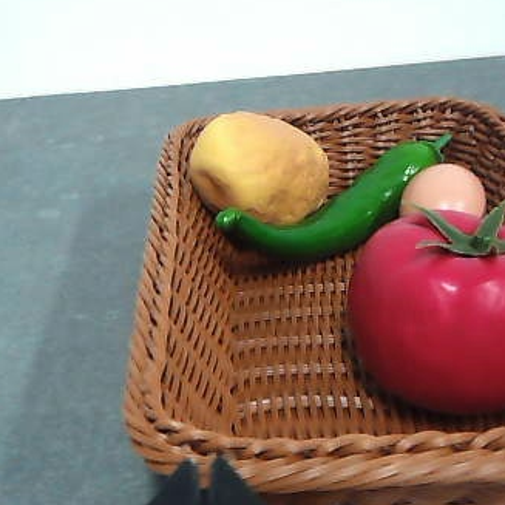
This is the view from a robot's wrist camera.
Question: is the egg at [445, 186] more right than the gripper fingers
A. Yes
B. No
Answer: A

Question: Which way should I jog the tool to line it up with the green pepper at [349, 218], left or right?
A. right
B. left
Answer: A

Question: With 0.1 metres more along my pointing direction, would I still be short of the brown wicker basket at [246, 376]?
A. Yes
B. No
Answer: A

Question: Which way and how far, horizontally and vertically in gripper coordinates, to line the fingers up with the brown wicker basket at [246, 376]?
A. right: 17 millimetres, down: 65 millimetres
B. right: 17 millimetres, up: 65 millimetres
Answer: A

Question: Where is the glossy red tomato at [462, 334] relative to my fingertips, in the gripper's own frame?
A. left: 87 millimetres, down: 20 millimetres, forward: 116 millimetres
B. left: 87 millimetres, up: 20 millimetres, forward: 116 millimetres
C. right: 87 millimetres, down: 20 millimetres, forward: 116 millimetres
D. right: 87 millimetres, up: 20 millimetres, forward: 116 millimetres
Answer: C

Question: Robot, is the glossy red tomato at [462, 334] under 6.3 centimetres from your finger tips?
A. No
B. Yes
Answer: A

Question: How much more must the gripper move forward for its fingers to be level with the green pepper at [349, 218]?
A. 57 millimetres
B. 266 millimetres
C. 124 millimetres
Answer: B

